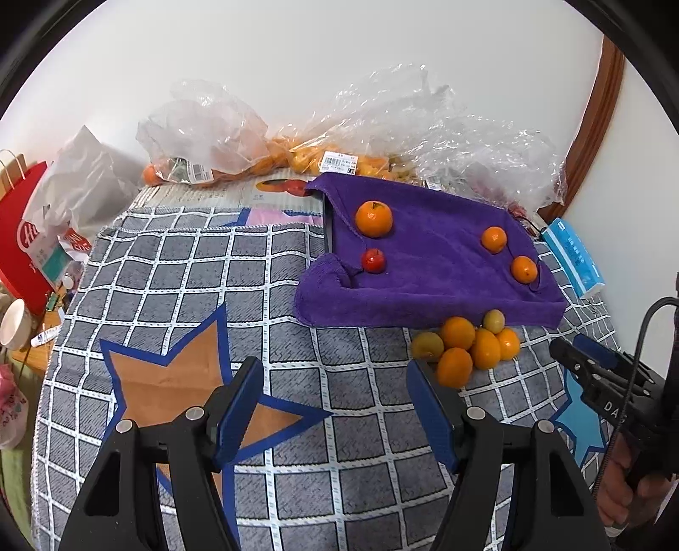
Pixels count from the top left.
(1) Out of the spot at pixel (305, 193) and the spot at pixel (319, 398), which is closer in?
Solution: spot at pixel (319, 398)
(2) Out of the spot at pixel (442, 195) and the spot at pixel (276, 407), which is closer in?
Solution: spot at pixel (276, 407)
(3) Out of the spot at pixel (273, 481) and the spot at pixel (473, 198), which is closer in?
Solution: spot at pixel (273, 481)
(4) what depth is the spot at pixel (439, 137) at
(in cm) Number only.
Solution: 34.5
